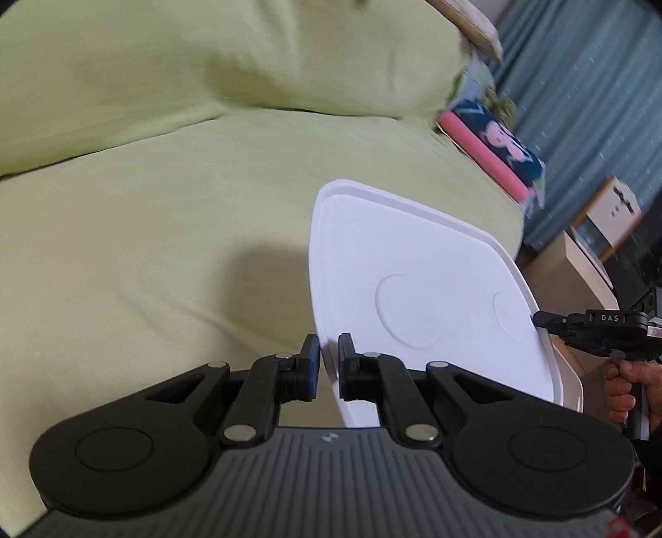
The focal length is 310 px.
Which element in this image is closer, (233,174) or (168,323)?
(168,323)

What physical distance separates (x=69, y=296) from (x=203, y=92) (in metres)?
0.396

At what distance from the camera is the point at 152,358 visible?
0.669ft

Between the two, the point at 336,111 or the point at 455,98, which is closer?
the point at 336,111

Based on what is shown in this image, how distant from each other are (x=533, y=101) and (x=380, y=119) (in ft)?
4.983

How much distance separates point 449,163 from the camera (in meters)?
0.855

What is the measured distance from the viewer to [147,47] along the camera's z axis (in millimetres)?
272

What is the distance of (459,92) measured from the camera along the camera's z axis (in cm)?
104.7

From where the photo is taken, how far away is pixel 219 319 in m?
0.246

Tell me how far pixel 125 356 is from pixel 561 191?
2301mm

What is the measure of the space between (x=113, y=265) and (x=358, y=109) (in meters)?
0.728

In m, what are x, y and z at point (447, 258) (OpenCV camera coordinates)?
(0.100, -0.010, 0.256)

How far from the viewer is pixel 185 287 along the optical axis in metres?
0.250

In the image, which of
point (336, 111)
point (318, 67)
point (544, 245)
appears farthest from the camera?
point (544, 245)

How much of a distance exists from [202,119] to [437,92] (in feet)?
3.120

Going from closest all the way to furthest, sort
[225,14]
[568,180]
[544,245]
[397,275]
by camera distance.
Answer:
1. [397,275]
2. [225,14]
3. [568,180]
4. [544,245]

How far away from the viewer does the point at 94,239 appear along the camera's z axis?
0.238 m

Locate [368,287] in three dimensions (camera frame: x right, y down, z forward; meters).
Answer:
(0.022, 0.011, 0.193)

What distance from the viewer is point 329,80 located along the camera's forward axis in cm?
60.6

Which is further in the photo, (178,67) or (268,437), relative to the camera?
(178,67)

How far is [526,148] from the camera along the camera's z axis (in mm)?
1106

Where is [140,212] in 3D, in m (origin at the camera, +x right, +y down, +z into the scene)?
(-0.200, -0.060, 0.276)

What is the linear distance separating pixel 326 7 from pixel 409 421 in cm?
65.4
